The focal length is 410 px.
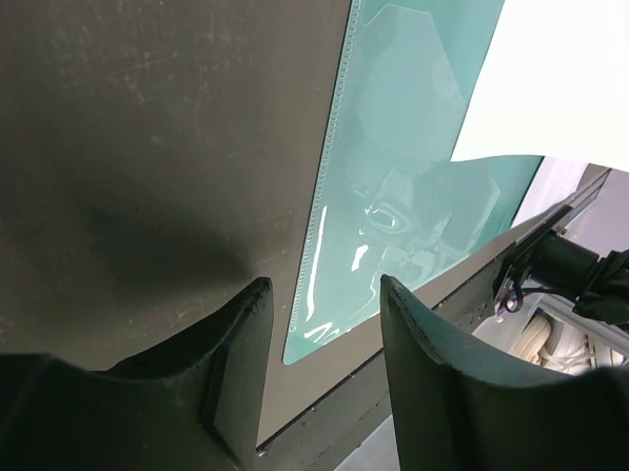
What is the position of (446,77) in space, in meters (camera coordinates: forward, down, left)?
(0.175, -0.068, -0.057)

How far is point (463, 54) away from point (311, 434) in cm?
23.9

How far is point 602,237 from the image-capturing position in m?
0.736

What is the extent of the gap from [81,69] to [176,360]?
59 mm

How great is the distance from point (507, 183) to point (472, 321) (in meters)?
0.194

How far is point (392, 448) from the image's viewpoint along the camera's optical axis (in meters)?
0.455

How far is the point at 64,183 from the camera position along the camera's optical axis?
0.089 m

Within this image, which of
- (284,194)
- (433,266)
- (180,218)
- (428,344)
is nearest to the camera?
(428,344)

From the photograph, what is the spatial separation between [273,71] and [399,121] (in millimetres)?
72

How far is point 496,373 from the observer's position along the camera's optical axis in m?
0.064

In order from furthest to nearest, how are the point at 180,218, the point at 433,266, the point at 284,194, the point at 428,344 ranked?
the point at 433,266 > the point at 284,194 > the point at 180,218 > the point at 428,344

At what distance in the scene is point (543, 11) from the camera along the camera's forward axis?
204mm

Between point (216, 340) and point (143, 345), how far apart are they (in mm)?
52

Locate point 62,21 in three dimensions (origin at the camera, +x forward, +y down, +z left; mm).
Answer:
(75, -39, 46)

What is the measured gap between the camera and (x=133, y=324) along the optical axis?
0.398 ft

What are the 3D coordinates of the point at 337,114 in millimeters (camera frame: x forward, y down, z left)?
(139, -41, -8)

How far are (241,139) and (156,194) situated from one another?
2.8cm

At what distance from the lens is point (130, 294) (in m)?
0.115

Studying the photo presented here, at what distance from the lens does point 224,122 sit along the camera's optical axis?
0.109 meters

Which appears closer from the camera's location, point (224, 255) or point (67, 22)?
point (67, 22)

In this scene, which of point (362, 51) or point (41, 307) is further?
point (362, 51)

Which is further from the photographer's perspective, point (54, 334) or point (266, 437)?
point (266, 437)

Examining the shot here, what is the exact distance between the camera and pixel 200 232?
122 millimetres
